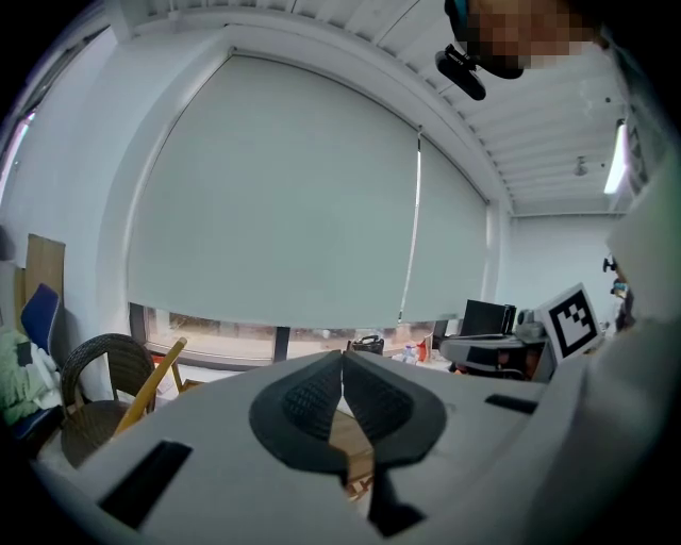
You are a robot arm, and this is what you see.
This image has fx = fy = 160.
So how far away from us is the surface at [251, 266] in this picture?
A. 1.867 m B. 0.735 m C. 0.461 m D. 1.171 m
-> B
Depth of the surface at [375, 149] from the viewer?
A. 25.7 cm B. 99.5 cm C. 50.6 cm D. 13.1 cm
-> B
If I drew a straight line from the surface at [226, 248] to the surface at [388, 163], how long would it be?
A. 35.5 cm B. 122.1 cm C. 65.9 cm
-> B
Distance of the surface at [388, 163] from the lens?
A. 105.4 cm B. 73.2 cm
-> A
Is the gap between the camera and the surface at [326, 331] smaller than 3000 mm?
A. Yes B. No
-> A
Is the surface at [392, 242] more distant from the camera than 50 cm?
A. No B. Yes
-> B
